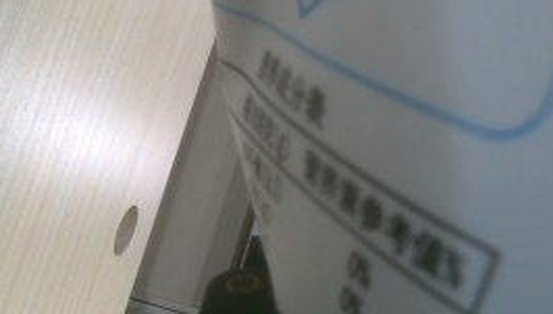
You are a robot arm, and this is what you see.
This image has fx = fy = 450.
range delta the spot at <92, 275> minus the spot at <38, 94> (centimetres) = 12.7
the spot at <67, 65> depth (centimetres) = 26.5
the spot at <36, 281> distance to camera (centimetres) = 28.7
depth of the spot at <15, 260> (centimetres) = 26.0
the spot at <61, 94> z-depth (centimetres) = 26.6
the spot at <13, 252> z-depth (centimetres) = 25.6
